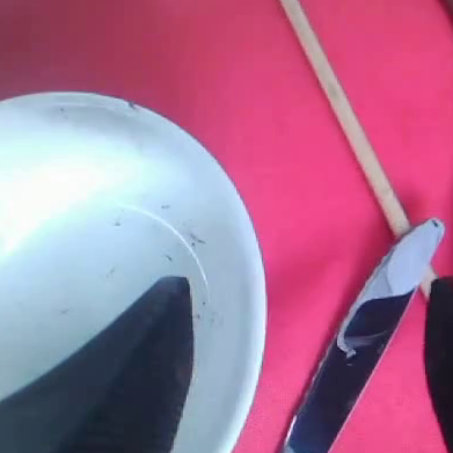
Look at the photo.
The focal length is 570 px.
(1) The knife at <370, 326> gets reached by a sideways scan starting at the image centre if the scan goes which way, right or left? Format: JSON
Solution: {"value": "right"}
(2) Suppose the image is mirrored across its horizontal midline. Is the knife at <370, 326> then left or right of centre? Format: JSON
Solution: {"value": "right"}
